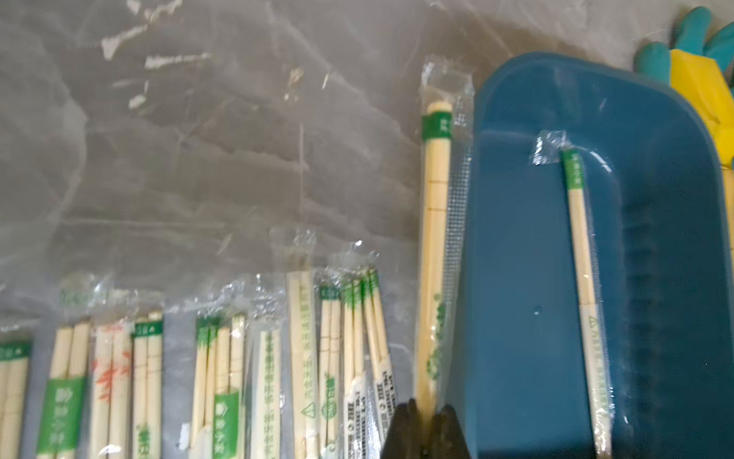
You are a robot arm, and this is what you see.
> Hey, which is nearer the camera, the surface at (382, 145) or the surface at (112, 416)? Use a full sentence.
Between the surface at (382, 145) and the surface at (112, 416), the one more in the foreground is the surface at (112, 416).
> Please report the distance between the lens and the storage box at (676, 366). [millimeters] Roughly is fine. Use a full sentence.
Relative to the camera, the storage box at (676, 366) sits at a depth of 189 mm.
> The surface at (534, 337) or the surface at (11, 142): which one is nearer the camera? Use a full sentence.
Comparing the surface at (534, 337) and the surface at (11, 142), the smaller distance from the camera belongs to the surface at (11, 142).
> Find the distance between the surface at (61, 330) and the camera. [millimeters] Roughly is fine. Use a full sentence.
The distance between the lens and the surface at (61, 330) is 168 mm.
